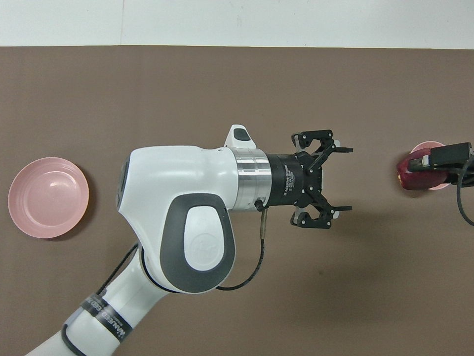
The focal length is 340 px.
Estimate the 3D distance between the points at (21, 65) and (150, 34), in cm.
36.1
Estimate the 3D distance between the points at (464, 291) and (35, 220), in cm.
109.3
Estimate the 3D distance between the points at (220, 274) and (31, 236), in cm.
69.6
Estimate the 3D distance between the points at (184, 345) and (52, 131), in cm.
64.6
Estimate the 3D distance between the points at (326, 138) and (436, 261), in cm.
55.1
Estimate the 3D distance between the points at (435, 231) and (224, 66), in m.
0.70
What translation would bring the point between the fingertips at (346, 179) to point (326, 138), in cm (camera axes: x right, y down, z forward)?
-4.1, -6.3, -3.8
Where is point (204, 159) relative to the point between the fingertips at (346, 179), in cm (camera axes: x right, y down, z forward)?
-20.8, -2.4, -15.4
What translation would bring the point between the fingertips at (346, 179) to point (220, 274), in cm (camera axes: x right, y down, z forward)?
-18.6, 10.6, -18.0
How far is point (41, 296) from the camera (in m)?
0.82
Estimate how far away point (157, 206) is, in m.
0.38
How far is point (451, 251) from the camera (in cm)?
85.9
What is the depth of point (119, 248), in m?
0.85
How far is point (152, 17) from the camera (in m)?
0.94
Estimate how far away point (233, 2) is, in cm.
95.5
